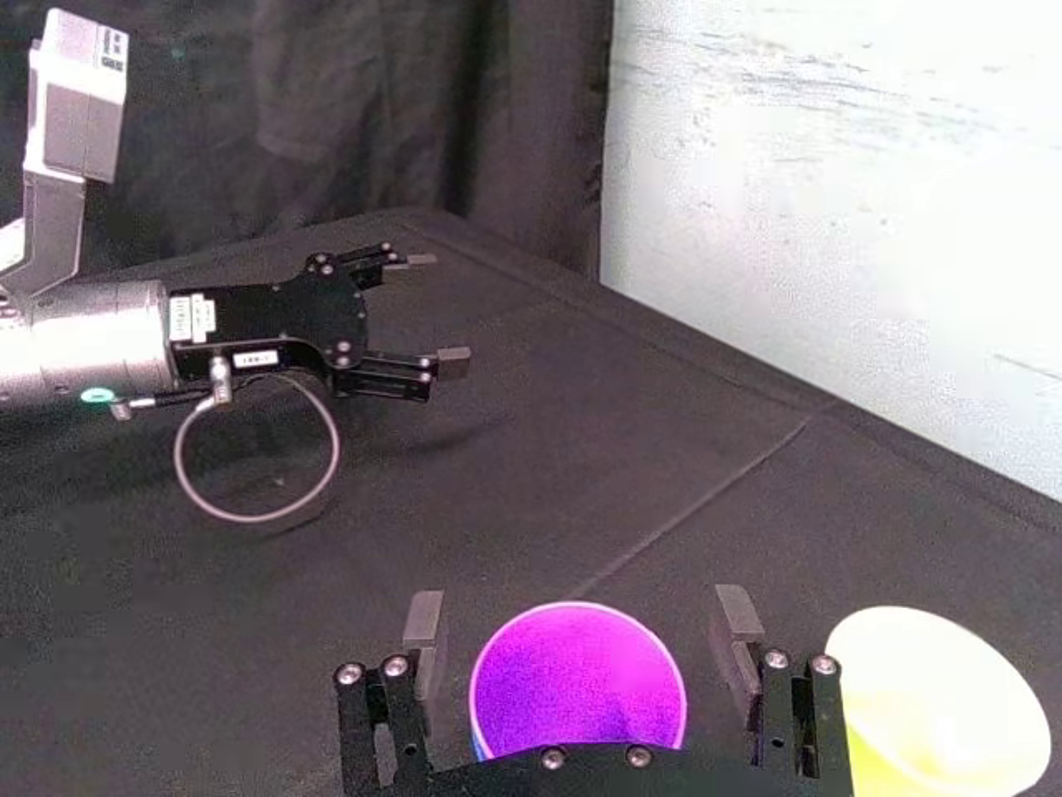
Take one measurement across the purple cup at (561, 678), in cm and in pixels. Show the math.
Real span ≈ 6.6 cm
Edge pixels: (470, 684), (679, 671)
Span in the image = sqrt((679 - 470)^2 + (684 - 671)^2) = 209 px
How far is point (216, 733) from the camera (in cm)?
27.3
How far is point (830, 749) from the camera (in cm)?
13.5
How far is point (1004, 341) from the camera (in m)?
0.617
